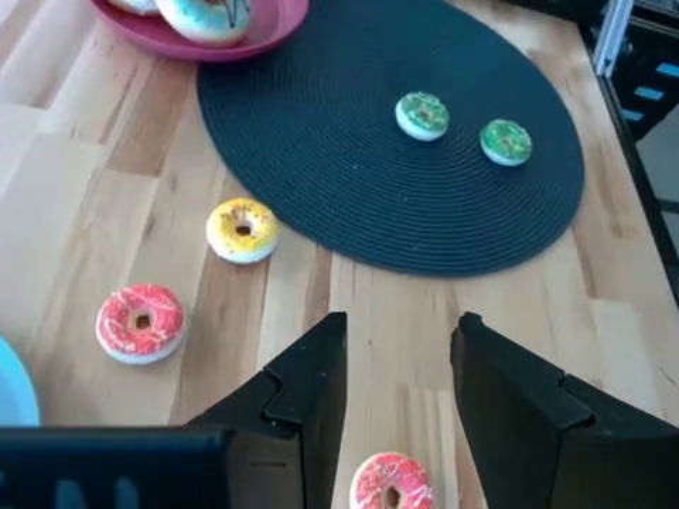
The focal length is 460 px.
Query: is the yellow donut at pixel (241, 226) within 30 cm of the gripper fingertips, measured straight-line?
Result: Yes.
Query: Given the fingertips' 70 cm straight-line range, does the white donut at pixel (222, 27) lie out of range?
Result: No.
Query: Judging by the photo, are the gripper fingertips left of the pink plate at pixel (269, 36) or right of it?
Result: Right.
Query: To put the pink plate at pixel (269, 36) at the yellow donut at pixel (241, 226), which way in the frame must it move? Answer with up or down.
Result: Down.
